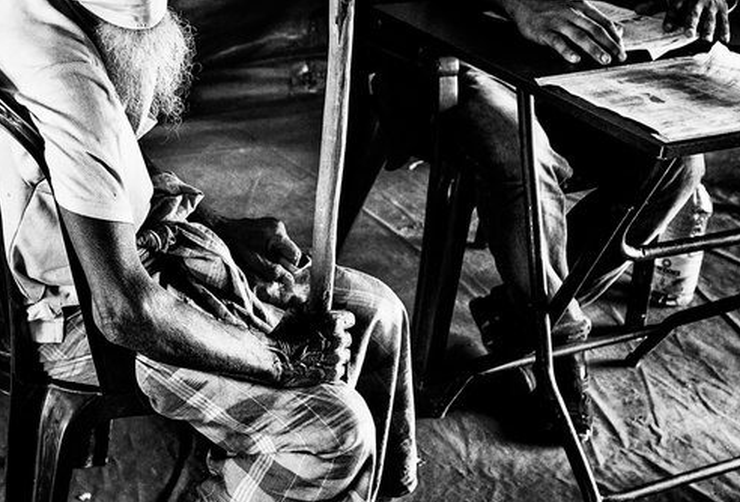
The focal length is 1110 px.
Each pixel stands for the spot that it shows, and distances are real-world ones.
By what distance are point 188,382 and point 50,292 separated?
273 mm

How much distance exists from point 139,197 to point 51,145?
0.23m

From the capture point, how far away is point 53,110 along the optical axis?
1585mm

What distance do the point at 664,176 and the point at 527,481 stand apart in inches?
30.2

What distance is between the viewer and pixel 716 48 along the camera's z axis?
226 cm

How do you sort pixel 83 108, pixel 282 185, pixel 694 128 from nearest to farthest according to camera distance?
pixel 83 108, pixel 694 128, pixel 282 185

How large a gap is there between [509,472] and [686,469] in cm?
41

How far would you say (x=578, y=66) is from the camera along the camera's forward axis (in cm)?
221

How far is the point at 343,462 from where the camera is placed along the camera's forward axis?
183 centimetres

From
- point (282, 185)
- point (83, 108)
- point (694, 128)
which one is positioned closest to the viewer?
point (83, 108)

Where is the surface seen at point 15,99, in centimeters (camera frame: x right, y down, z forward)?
(-47, -20, 148)

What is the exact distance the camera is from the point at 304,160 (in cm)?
395

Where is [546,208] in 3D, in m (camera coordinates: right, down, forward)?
(0.40, -0.10, 2.52)

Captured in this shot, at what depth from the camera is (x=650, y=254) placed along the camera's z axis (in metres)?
2.50

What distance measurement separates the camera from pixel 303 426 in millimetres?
1801

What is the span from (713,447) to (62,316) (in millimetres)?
1662

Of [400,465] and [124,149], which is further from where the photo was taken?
[400,465]

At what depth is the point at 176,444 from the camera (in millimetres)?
2605

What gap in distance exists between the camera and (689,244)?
8.21 ft

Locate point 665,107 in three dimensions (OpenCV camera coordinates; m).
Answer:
(0.54, -0.26, 1.99)

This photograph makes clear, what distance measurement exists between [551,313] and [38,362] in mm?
1100

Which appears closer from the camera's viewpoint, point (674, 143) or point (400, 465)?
point (674, 143)

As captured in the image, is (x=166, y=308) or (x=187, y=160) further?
(x=187, y=160)
